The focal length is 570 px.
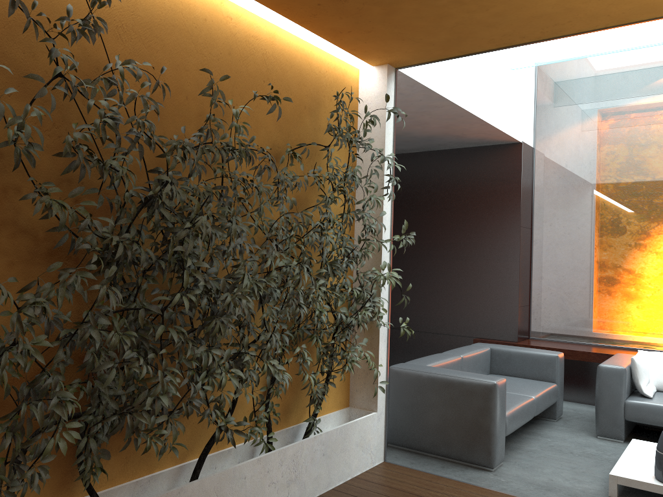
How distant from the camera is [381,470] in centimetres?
415

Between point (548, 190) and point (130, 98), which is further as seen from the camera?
point (548, 190)

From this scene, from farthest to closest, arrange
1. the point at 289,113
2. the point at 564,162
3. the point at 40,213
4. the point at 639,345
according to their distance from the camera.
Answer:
the point at 564,162 → the point at 639,345 → the point at 289,113 → the point at 40,213

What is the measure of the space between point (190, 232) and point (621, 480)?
3.26 metres

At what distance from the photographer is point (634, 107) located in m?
6.62

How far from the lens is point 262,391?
359 centimetres

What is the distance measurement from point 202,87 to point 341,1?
937mm

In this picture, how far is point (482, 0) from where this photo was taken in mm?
3220

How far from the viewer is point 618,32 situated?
5.90 m

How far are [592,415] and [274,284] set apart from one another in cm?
446

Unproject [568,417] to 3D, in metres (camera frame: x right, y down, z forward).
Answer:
(2.40, 1.71, 5.82)

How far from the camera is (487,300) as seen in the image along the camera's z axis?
23.2ft

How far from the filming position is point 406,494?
3.73 metres

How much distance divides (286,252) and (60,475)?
1522 mm

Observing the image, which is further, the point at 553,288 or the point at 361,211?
the point at 553,288

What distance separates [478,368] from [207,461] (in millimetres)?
3311

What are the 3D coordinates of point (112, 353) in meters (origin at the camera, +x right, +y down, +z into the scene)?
(-0.95, 0.45, 2.49)

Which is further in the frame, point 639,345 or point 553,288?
point 553,288

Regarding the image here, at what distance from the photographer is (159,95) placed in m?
2.93

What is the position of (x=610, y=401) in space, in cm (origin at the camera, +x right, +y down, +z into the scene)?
(246, 135, 505)

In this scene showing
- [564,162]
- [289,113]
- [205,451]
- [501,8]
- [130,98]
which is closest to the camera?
[130,98]

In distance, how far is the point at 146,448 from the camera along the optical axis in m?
2.34

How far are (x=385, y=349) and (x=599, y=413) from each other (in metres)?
2.24
